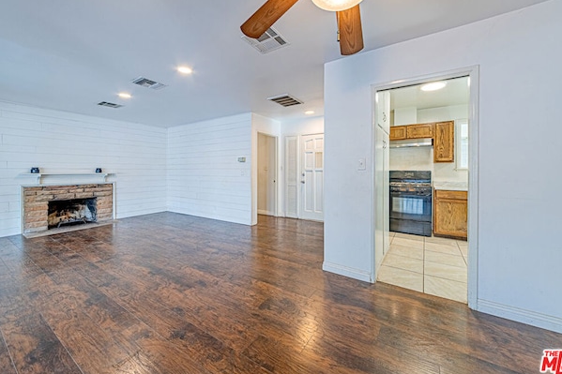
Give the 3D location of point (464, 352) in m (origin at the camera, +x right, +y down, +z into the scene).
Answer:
(1.19, 1.07, 1.50)

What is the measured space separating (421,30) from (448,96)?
2344 millimetres

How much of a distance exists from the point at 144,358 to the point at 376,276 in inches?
85.6

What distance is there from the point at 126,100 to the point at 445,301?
5.38m

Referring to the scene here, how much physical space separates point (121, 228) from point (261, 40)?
466 cm

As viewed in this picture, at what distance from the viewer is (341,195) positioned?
8.50 feet

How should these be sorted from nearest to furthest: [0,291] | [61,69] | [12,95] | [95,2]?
[95,2] < [0,291] < [61,69] < [12,95]

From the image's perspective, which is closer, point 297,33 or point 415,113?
point 297,33

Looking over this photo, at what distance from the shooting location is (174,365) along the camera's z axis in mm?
1451

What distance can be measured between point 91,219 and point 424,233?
7.11 meters

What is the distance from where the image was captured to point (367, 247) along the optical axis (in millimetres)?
2451

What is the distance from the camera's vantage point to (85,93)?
375 cm

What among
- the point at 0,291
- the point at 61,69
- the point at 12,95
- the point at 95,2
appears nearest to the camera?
the point at 95,2

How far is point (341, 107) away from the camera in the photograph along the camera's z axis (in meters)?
2.54

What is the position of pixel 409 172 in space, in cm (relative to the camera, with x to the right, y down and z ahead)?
(251, -28, 446)

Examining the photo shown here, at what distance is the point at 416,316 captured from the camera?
1.88 meters

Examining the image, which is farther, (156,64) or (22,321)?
(156,64)

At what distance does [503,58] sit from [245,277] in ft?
10.1

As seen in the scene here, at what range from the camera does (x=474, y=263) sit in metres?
1.96

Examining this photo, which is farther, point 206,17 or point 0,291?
point 0,291

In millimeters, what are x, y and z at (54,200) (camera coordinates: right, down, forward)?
(-4569, 256, 4792)

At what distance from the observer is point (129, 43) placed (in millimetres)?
2269

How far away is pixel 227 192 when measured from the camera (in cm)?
546
